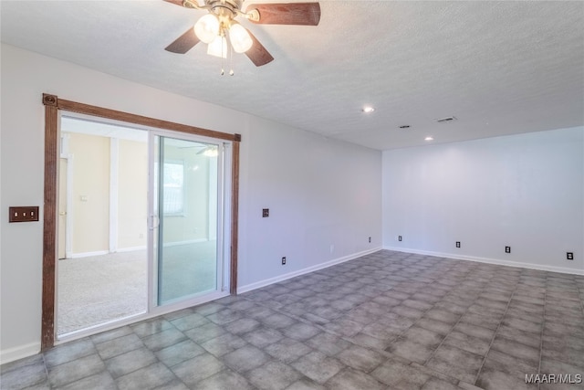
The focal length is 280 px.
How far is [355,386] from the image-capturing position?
194 cm

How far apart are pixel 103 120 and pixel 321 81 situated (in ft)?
7.15

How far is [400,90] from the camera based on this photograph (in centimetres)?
299

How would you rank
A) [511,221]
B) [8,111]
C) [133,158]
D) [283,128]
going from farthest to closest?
[133,158] > [511,221] > [283,128] > [8,111]

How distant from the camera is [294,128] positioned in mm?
4555

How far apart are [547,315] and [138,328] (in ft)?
14.4

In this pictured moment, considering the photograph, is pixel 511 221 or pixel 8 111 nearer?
pixel 8 111

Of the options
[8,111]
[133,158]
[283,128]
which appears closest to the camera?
[8,111]

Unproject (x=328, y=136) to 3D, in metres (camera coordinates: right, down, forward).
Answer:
(0.68, -1.11, 5.26)

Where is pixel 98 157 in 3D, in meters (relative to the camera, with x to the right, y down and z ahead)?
(-4.16, -0.80, 5.95)

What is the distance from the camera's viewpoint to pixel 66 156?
5.54 m

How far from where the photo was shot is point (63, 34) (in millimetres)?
2039

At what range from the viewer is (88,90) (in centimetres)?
258

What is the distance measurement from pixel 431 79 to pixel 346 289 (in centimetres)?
284

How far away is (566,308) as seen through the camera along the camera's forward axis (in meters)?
3.27

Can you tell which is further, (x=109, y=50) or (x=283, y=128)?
(x=283, y=128)

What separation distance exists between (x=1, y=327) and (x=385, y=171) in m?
6.83

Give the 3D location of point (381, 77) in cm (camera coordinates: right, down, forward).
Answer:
(86, -113, 266)

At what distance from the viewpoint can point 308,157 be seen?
4859 millimetres

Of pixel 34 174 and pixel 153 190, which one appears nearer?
pixel 34 174

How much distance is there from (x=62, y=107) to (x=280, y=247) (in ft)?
10.1

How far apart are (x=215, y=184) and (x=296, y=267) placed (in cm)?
194

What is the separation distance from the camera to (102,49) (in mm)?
2236
